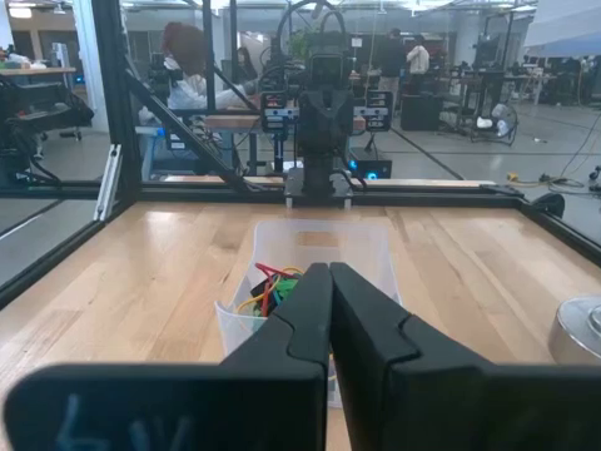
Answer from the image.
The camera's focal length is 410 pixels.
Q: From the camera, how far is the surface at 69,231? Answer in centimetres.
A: 67.5 centimetres
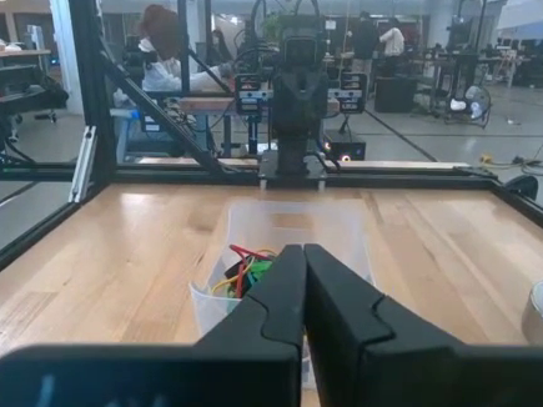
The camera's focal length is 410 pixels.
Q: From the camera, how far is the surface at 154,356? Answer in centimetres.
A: 3.3 centimetres
